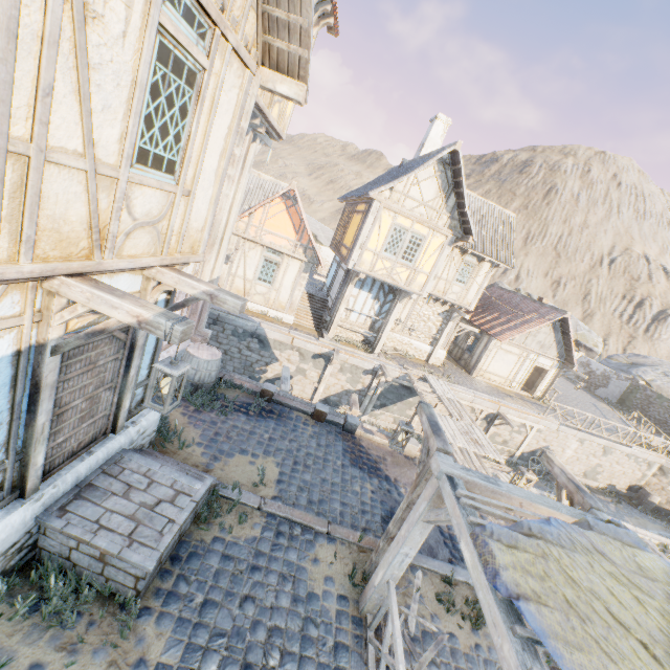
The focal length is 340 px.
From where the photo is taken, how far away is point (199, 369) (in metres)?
8.63

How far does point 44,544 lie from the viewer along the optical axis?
171 inches

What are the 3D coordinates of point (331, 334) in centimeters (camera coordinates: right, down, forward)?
(-19, -3, 1722)

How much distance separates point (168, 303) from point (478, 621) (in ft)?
25.3

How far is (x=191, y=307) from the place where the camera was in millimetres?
9141

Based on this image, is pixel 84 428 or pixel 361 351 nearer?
pixel 84 428

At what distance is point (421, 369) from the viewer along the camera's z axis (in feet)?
60.8

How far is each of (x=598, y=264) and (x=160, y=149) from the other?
268ft

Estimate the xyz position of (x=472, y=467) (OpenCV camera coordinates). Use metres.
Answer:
(4.35, 4.18, 10.59)

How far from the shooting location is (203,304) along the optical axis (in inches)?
375

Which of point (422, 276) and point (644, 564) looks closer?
point (644, 564)

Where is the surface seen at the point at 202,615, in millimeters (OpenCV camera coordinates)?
(-1816, 3840, 4594)

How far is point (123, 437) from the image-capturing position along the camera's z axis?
559cm

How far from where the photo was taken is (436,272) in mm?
15609

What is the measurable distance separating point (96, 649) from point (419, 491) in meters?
4.54

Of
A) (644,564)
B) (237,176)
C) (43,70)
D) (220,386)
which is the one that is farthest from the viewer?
(220,386)

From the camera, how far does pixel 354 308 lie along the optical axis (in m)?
18.0

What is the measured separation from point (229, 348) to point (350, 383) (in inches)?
243

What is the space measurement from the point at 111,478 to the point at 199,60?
5.73 metres

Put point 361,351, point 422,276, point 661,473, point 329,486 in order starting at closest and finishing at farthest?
point 329,486
point 422,276
point 361,351
point 661,473

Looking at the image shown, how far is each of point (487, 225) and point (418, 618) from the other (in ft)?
62.1

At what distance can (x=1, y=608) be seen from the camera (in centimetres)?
390
